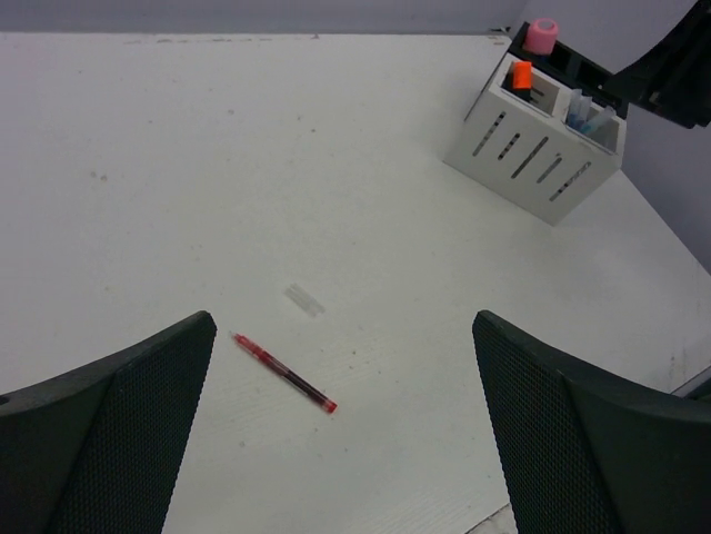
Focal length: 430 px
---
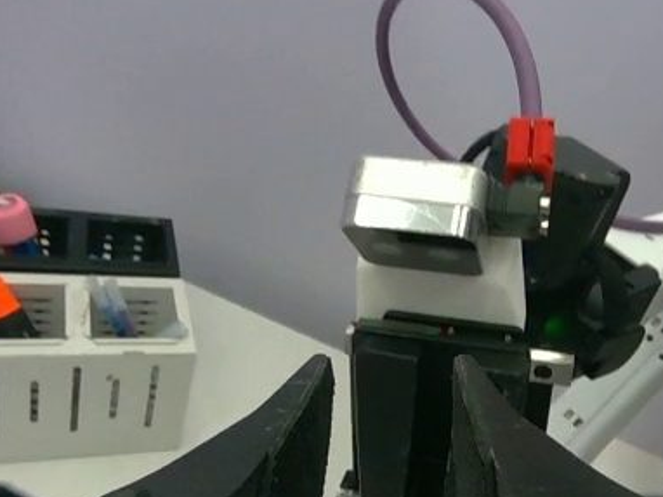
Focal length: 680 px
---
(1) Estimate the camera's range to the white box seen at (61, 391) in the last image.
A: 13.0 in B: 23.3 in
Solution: B: 23.3 in
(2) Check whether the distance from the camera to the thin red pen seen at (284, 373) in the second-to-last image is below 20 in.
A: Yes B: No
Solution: A: Yes
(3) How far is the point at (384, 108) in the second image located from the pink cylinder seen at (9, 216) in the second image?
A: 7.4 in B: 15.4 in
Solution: B: 15.4 in
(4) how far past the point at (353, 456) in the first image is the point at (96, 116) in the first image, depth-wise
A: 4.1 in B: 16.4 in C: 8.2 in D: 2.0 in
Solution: A: 4.1 in
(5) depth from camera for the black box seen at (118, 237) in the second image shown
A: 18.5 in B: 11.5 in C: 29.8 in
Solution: C: 29.8 in
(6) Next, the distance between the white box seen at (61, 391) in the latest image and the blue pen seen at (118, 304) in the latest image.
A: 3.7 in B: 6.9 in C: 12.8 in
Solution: A: 3.7 in
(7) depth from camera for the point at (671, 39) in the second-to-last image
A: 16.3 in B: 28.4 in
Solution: A: 16.3 in
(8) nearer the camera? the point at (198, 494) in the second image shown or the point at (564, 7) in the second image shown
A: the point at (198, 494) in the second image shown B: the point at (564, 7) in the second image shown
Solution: A: the point at (198, 494) in the second image shown
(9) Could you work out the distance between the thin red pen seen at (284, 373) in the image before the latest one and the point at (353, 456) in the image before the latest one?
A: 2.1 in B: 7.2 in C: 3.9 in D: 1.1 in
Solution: C: 3.9 in
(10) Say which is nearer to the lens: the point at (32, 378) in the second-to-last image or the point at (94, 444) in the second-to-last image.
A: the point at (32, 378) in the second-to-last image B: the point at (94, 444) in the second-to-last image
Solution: B: the point at (94, 444) in the second-to-last image
